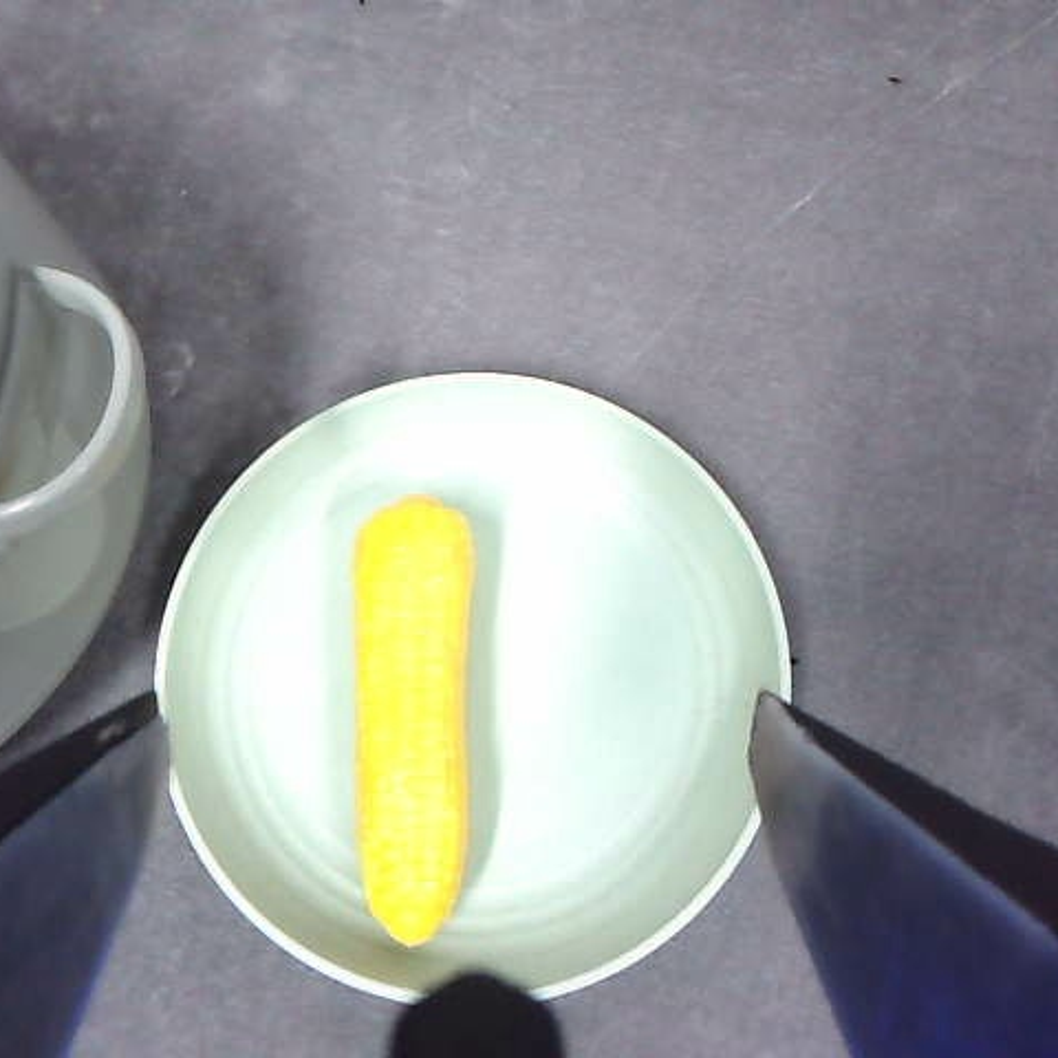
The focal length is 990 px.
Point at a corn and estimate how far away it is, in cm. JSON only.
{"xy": [415, 715], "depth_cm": 29.9}
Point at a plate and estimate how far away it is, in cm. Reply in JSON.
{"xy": [664, 620], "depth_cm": 33.9}
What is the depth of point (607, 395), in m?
0.37
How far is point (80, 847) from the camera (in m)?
0.10
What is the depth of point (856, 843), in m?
0.10
